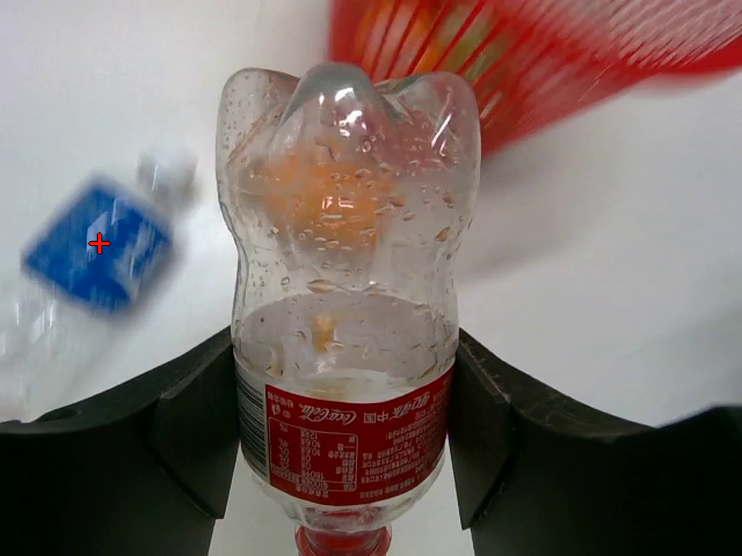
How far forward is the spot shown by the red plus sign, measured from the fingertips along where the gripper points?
10.3 centimeters
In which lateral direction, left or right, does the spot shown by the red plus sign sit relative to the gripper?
Left
